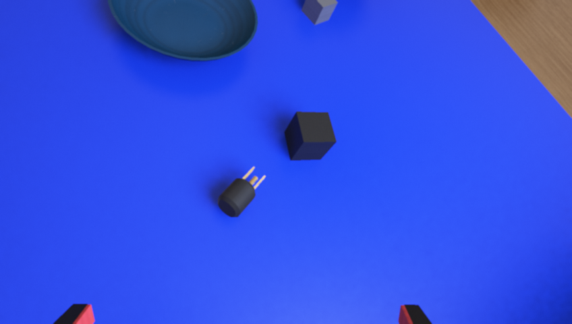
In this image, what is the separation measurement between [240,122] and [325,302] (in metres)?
0.191

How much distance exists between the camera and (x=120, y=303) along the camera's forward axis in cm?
24.1

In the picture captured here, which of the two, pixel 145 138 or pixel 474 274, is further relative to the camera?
pixel 474 274

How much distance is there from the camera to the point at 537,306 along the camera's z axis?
1.175ft

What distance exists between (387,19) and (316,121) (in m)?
0.294

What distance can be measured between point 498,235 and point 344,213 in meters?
0.201

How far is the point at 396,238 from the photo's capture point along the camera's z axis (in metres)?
0.341

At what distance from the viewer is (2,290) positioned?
0.223 meters

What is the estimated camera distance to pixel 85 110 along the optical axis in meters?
0.297

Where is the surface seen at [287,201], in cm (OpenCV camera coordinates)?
(0.2, 3.8, 32.0)

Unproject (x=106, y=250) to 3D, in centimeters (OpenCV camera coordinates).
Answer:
(-13.8, 6.8, 25.3)

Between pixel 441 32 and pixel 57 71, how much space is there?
0.546 m

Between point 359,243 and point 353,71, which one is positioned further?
point 353,71

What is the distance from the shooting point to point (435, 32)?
0.543 metres

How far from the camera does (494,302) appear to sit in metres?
0.343

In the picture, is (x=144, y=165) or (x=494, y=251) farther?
(x=494, y=251)

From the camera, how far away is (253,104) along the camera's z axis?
360mm
